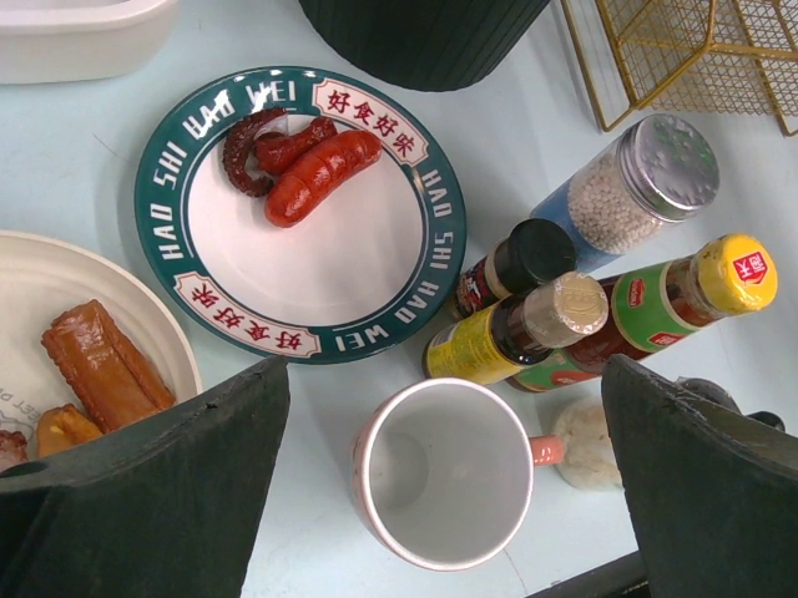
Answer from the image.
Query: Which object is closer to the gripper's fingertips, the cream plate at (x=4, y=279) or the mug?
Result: The mug
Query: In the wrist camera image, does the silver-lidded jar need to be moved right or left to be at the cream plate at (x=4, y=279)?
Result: Left
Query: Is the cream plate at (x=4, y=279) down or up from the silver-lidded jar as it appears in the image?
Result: Down
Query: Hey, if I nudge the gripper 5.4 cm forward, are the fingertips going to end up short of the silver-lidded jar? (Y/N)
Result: Y
